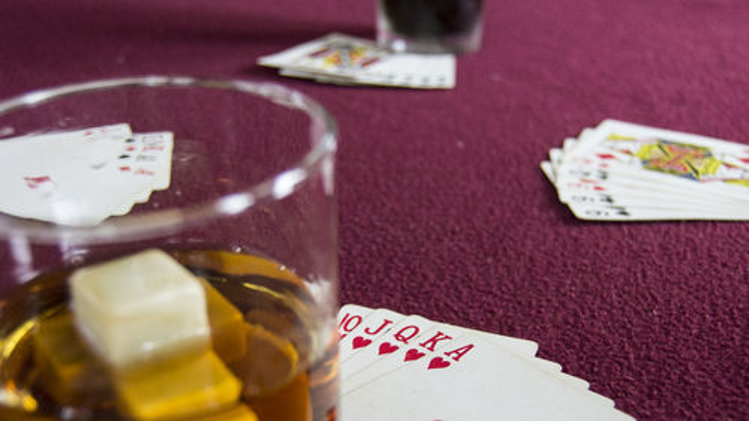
Q1. Give an estimate of the distance between the white ice cube near (140, 309) and the glass base near (430, 42). Answer in a sentence.
A1. In the real scene, the white ice cube near (140, 309) and the glass base near (430, 42) are separated by 0.502 metres, point to point.

Q2. Tell me how wide the white ice cube near (140, 309) is. Answer in a sentence.
A2. For the white ice cube near (140, 309), the width is 0.025 metres.

Q3. What's the span of the glass base along its longest direction? Answer in a sentence.
A3. The object referred to as the glass base is roughly 0.060 metres long.

